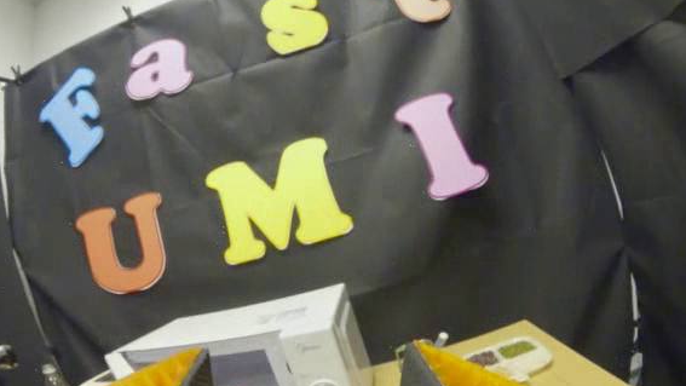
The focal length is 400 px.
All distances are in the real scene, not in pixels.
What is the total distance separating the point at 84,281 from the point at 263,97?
2.694 feet

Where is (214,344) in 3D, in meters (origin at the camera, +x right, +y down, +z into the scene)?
(-0.190, 0.265, 0.534)

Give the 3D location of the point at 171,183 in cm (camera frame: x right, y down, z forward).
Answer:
(-48.1, -3.2, 102.1)

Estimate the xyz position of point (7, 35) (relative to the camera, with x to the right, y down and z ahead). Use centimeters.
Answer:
(-182.2, -103.0, 139.2)

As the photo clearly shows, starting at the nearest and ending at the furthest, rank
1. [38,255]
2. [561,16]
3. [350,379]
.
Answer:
[350,379] < [561,16] < [38,255]

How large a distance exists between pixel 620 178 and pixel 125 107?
1.452 meters

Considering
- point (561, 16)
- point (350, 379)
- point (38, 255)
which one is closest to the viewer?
point (350, 379)

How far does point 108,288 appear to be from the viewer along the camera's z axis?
95.1 cm

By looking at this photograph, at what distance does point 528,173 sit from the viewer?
3.065ft

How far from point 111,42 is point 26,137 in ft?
1.609

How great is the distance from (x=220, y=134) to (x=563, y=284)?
103.3 cm

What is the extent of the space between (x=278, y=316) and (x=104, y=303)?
673mm

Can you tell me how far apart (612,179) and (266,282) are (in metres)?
0.972

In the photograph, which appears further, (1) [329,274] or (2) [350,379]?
(1) [329,274]

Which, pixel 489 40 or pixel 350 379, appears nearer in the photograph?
pixel 350 379

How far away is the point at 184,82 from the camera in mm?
1060

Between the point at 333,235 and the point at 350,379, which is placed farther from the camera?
the point at 333,235

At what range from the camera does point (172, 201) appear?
39.95 inches

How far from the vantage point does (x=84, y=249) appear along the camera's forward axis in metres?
0.979

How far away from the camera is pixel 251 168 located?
102.1 cm

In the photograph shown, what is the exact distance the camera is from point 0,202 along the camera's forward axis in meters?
0.922

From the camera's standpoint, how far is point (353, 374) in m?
0.533

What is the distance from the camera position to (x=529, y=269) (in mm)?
901
